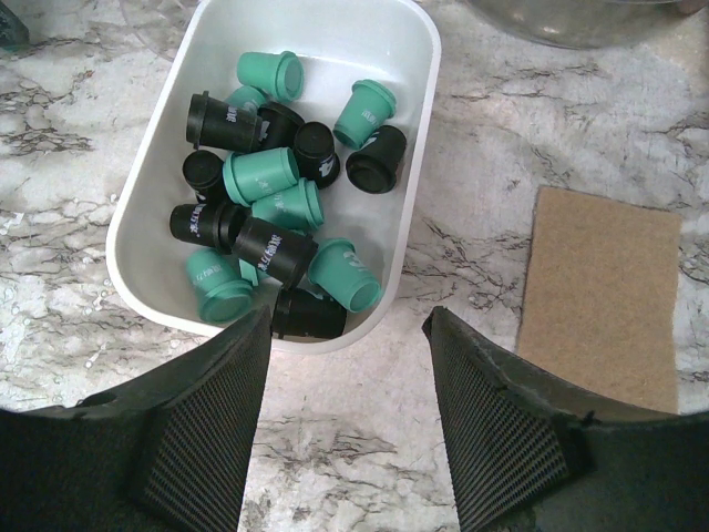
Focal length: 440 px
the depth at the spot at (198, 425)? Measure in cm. 7.9
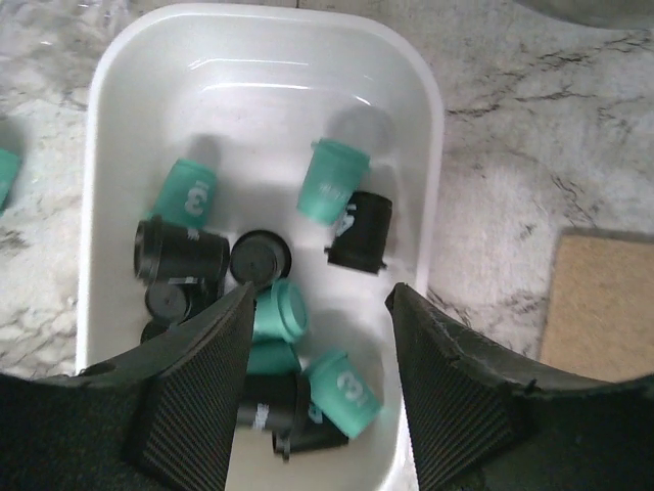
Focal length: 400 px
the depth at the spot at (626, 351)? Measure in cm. 24.5
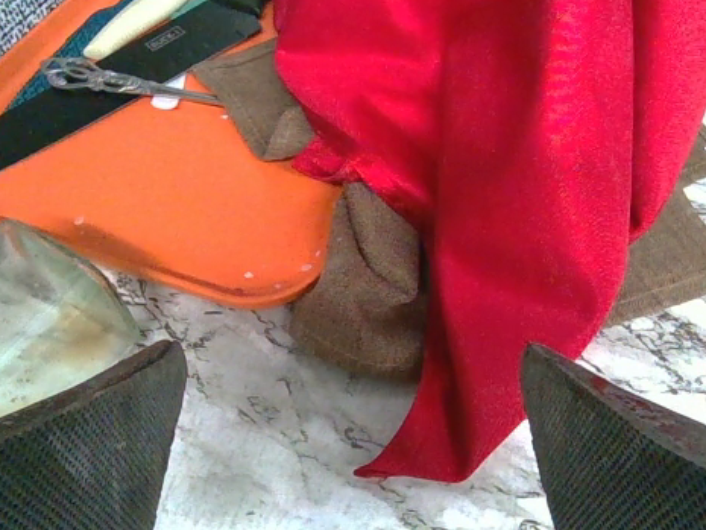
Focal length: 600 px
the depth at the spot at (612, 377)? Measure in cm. 23.5
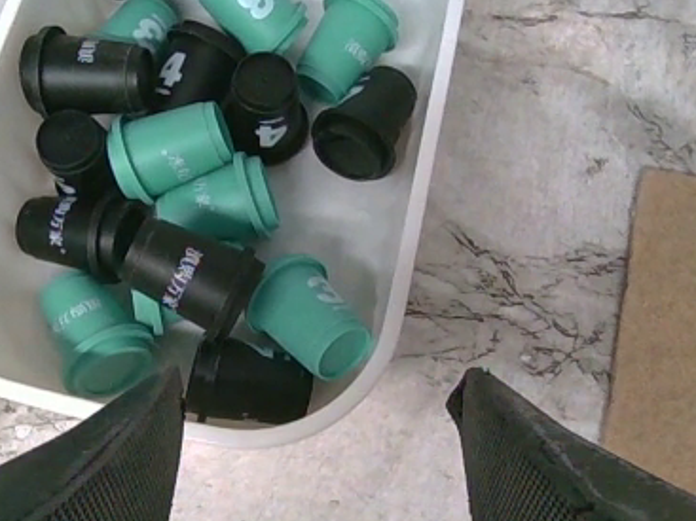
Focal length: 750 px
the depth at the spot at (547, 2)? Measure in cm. 35.9
